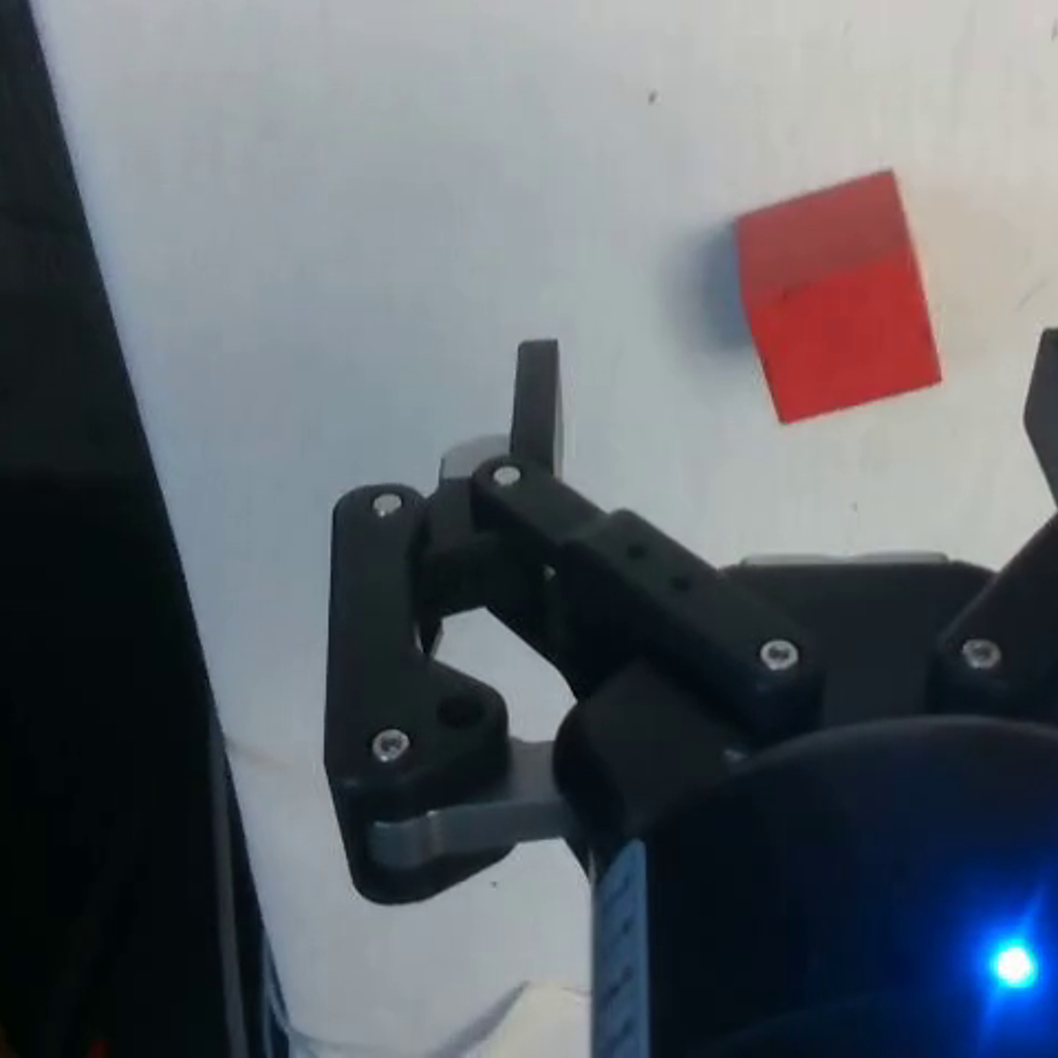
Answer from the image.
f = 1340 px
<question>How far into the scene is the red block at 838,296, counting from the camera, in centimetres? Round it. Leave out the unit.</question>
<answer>38</answer>
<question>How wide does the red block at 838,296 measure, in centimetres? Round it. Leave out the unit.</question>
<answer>5</answer>
